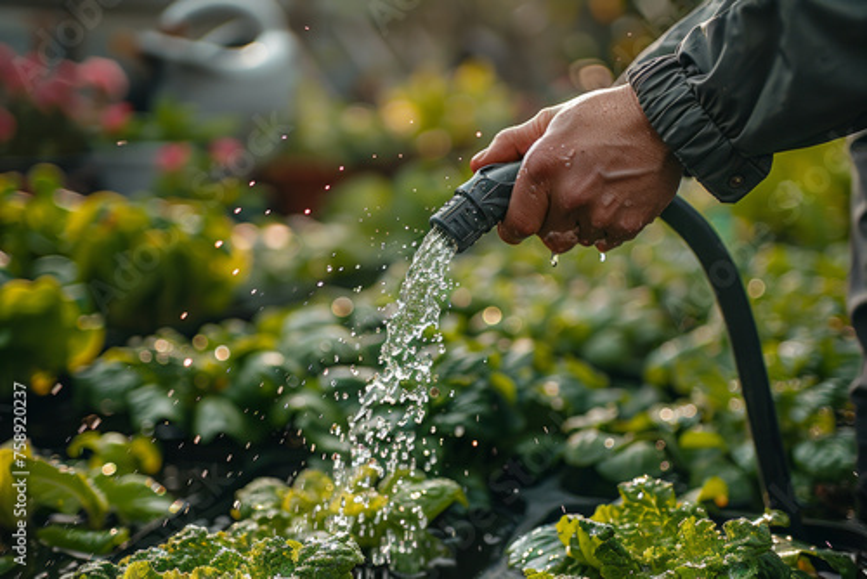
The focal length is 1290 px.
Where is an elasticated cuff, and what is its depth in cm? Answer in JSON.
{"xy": [694, 130], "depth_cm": 79.7}
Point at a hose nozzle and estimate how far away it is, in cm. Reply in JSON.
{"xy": [477, 205], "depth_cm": 79.9}
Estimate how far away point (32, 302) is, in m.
1.14
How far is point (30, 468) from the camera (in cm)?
94.4
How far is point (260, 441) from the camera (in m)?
1.15
